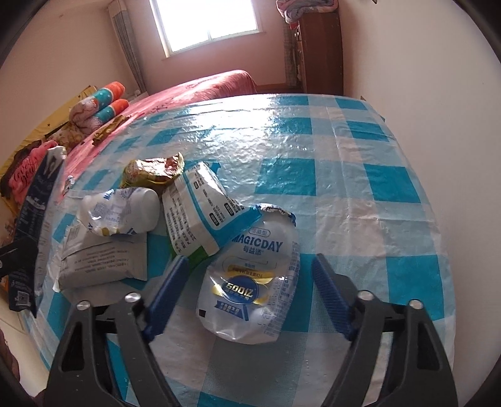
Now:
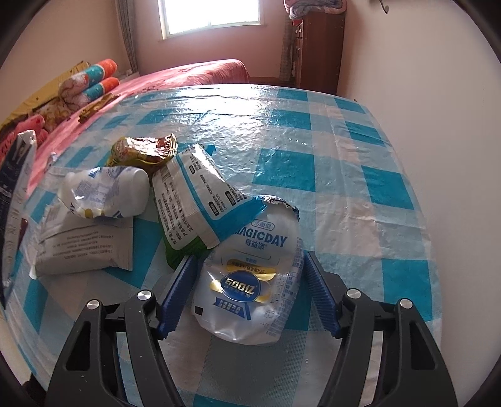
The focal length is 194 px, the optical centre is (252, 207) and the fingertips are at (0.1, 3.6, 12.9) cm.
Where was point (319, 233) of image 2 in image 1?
[319, 236]
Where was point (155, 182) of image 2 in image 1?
[165, 198]
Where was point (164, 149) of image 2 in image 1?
[171, 168]
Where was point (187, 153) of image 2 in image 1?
[192, 171]
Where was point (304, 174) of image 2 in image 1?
[305, 179]
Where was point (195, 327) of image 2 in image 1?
[200, 329]
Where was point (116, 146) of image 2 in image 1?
[127, 169]
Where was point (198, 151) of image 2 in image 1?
[202, 168]
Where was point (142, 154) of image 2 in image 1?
[151, 175]
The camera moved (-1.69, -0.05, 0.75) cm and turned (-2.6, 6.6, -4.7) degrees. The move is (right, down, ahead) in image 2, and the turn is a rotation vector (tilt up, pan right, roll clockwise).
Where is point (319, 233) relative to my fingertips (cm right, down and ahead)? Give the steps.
Match in image 1: (319, 236)
Lens distortion: small
Without the rotation = (319, 236) rotated by (2.6, -6.6, 4.7) degrees = (292, 231)
Disparity in x = 292 − 319 = -27 px
Pixels from centre = 292 − 252 = 40 px
Depth = (focal length × move right − pixels from centre × move ahead) ÷ disparity = (194 × (-1.69) − 40 × 0.75) ÷ (-27) = (-327.86 − 30) ÷ (-27) = -357.86 ÷ (-27) = 13.3 cm
Right of the camera ≈ 4.9 cm
Down from the camera ≈ 1.9 cm
Offset = (right, down, depth) − fingertips = (4.9, 1.9, 13.3) − (0.1, 3.6, 12.9) = (4.8, -1.7, 0.4) cm
Between the fingers? maybe
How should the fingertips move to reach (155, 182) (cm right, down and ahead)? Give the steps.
Match in image 1: (165, 198)
Lens distortion: too large to triangulate
Estimated depth ≈ 14.4 cm
Right of the camera ≈ -7.9 cm
Down from the camera ≈ -2.0 cm
Offset = (right, down, depth) − fingertips = (-7.9, -2.0, 14.4) − (0.1, 3.6, 12.9) = (-8.0, -5.6, 1.5) cm
Between the fingers? no
